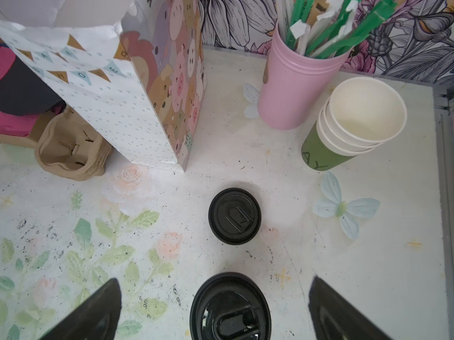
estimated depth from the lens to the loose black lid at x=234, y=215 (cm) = 31.1
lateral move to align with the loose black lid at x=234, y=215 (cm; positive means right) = 3.6
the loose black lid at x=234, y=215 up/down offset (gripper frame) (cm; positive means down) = 10.2
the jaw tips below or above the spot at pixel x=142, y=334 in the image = above
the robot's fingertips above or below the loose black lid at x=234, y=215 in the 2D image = below
